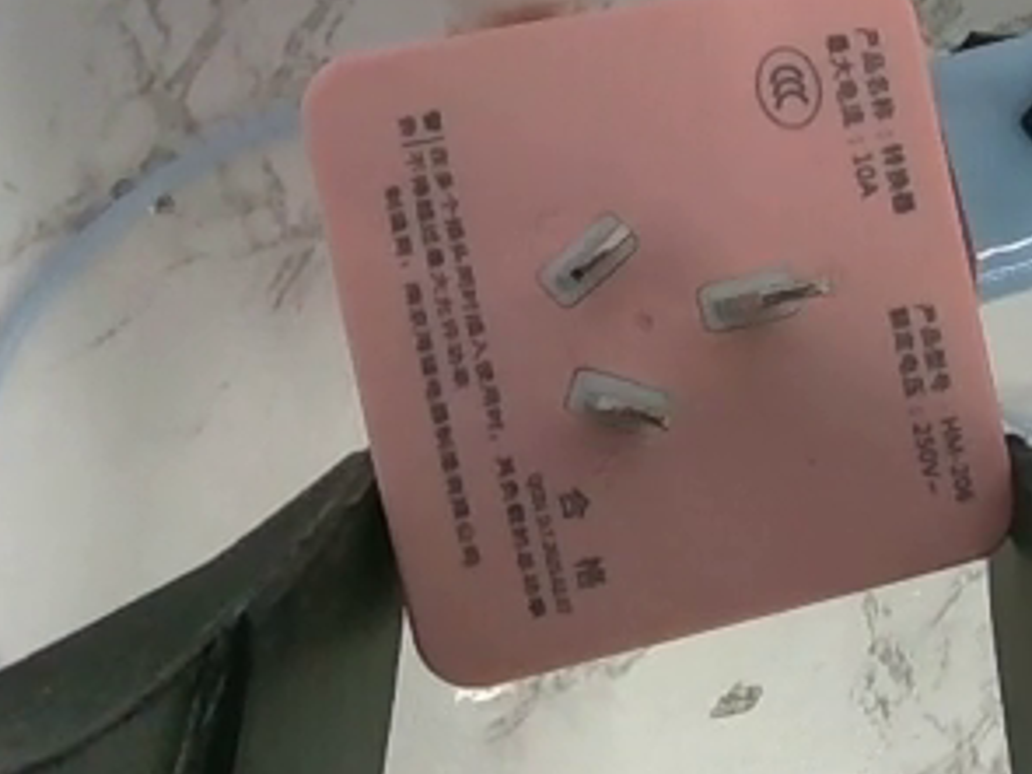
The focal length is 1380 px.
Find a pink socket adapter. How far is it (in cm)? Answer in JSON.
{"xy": [645, 327], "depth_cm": 12.9}
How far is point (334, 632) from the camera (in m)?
0.12
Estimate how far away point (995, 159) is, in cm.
14.4
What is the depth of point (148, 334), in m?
0.20
